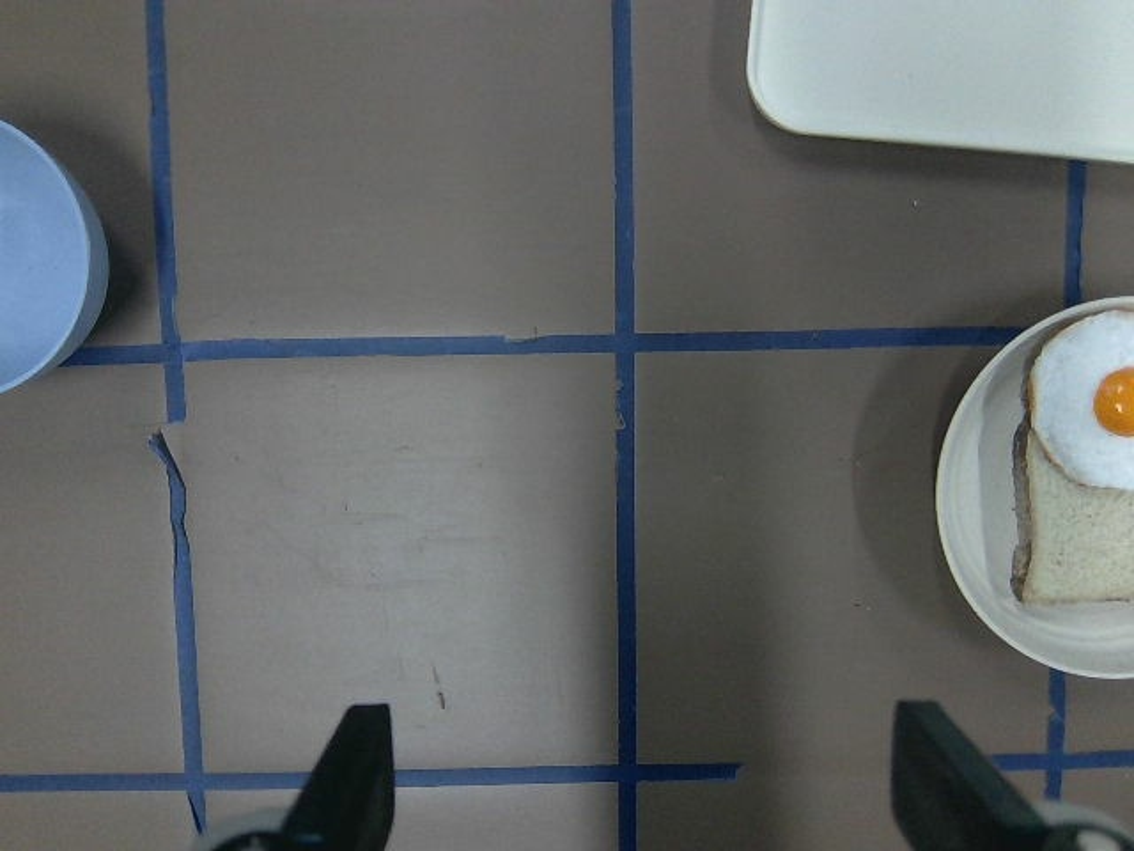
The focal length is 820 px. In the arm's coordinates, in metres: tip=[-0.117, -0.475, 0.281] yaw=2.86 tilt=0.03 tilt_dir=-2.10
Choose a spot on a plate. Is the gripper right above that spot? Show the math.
Plate: at (973, 515)
Where the gripper would land: (591, 493)
Gap right in the picture ≈ 0.207 m
Gap up in the picture ≈ -0.013 m
Picture right, in the arm's axes = (cos(yaw), sin(yaw)) = (cos(2.86), sin(2.86)) = (-0.961, 0.278)
Picture up, in the arm's axes = (-sin(yaw), cos(yaw)) = (-0.278, -0.961)
Move = gap right × picture right + gap up × picture up = 0.207 × (-0.961, 0.278) + (-0.013) × (-0.278, -0.961) = (-0.195, 0.070) m
Target = tip + move = (-0.117, -0.475) + (-0.195, 0.070) = (-0.312, -0.405) m
Length of the move = √((-0.195)² + 0.070²) = 0.207 m
Lined up (within 0.02 m)? 0.207 ≥ 0.02, so no
